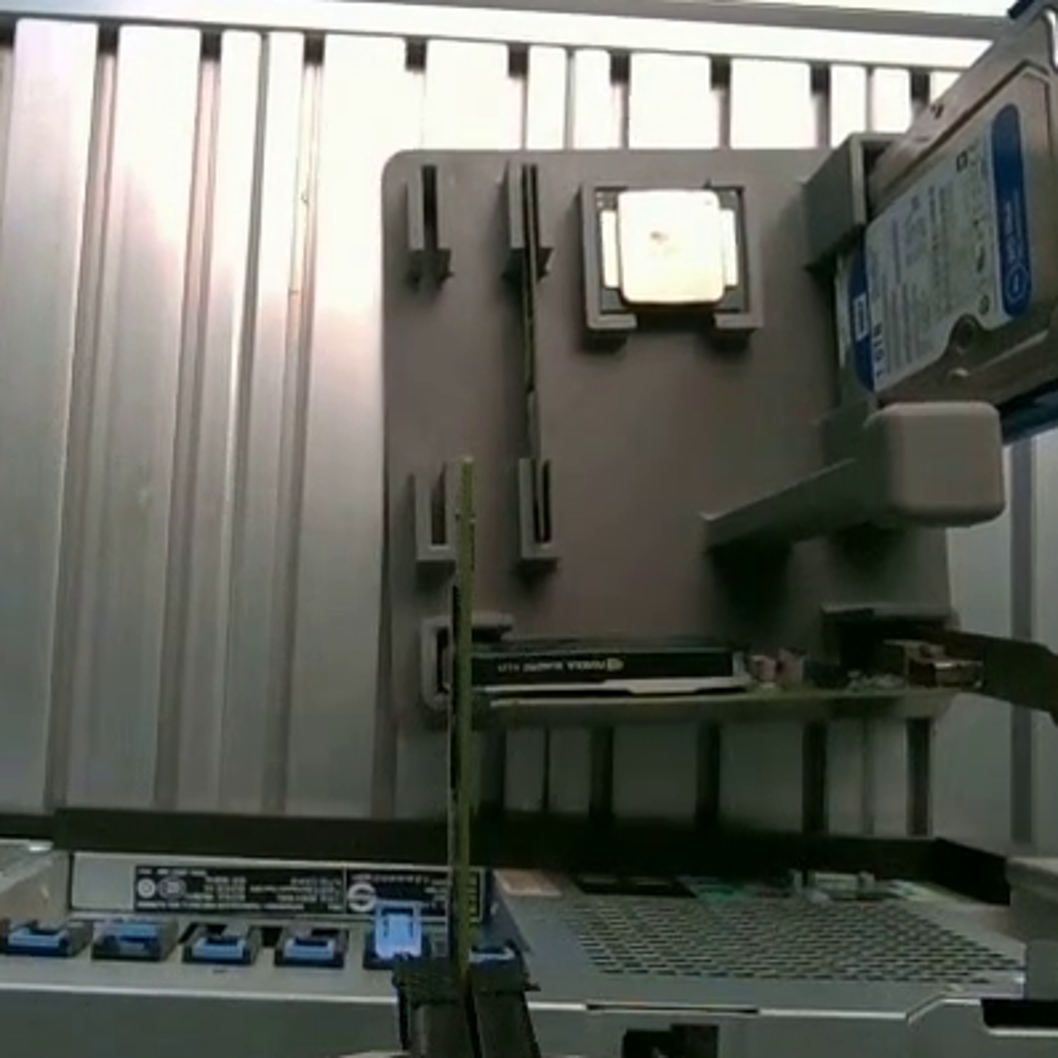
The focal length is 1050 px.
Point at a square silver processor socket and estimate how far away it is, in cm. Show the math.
Pixel: (675, 238)
Opposite edges: (606, 247), (736, 247)
Size in pixels = 736 - 606 = 130 px
Real size: about 4.8 cm
Distance = focal length * real size / size in pixels = 1050 * 4.8 / 130 = 38.8 cm
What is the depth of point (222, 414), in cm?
39.1
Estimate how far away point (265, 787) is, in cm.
37.9
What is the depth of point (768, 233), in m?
0.395
